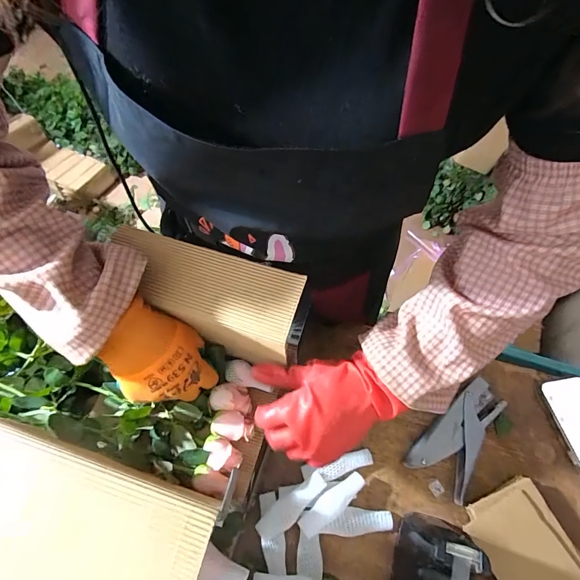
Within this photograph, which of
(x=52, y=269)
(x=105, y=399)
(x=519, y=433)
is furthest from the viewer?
(x=519, y=433)

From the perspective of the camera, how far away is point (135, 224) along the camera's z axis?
5.833 ft

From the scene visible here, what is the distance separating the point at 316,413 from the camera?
1.049 feet

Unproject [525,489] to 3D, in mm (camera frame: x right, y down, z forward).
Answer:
(268, 227, 395)

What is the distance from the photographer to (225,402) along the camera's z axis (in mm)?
385

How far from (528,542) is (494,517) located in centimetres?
3.6

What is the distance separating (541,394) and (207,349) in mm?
446

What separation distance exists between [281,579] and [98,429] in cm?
25.0

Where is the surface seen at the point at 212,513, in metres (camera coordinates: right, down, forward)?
(-0.054, 0.156, 0.242)

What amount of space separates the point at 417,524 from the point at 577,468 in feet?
0.70

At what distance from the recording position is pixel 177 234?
1.387ft

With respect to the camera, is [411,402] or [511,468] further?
[511,468]

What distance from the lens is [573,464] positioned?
0.43m

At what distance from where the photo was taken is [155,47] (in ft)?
0.60

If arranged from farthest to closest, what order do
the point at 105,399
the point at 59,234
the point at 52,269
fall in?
the point at 105,399, the point at 59,234, the point at 52,269

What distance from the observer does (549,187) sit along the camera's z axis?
0.26 metres

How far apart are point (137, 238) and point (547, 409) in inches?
21.67

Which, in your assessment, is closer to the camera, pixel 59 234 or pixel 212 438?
pixel 59 234

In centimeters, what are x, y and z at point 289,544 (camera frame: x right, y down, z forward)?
(0.0, 28.7, 39.3)

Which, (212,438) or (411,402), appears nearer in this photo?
(411,402)

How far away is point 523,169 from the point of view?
0.27m

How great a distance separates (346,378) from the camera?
335 mm

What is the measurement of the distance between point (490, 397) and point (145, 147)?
488 millimetres
